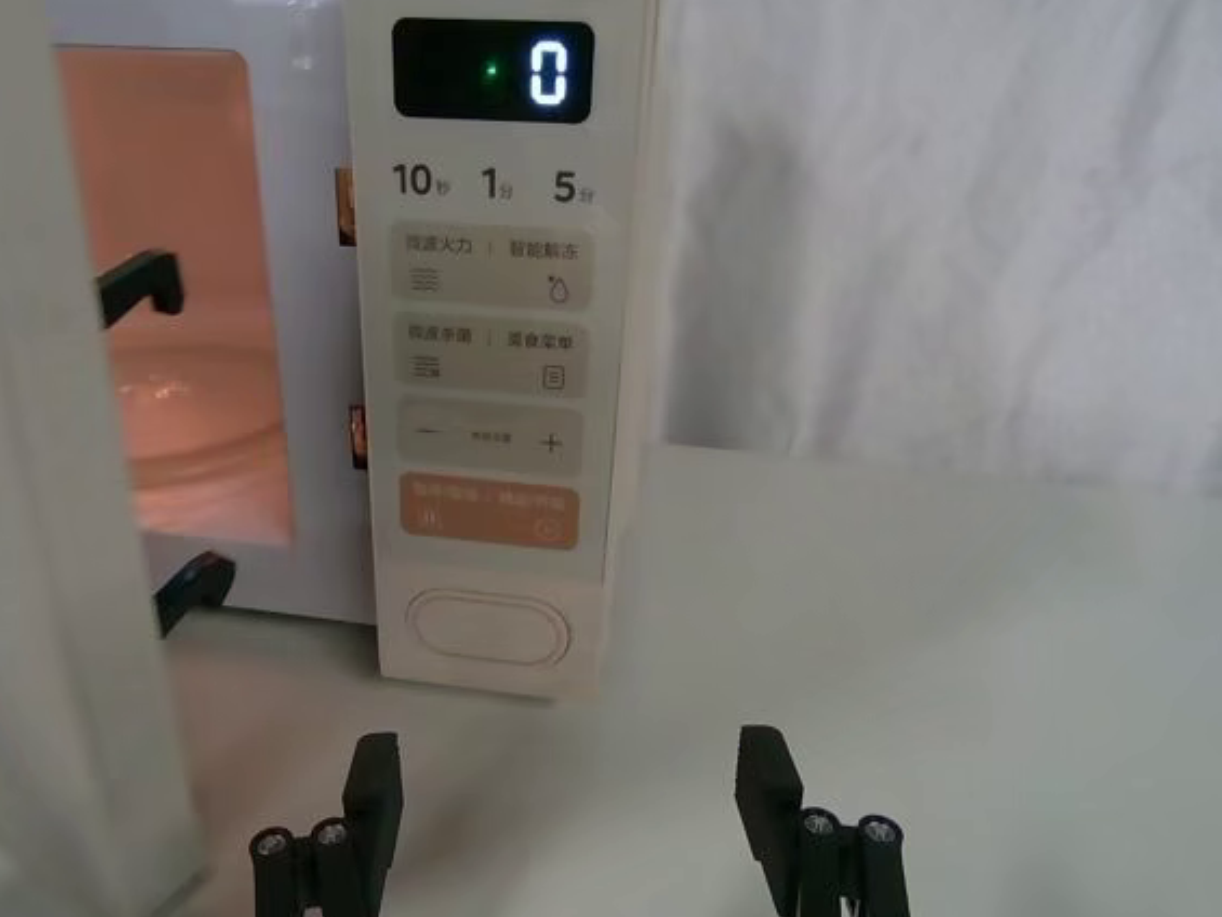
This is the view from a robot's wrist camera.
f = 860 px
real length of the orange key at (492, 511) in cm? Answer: 6
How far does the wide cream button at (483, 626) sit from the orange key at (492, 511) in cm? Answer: 5
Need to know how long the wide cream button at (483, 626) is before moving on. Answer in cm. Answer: 6
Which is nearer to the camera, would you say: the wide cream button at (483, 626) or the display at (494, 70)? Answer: display
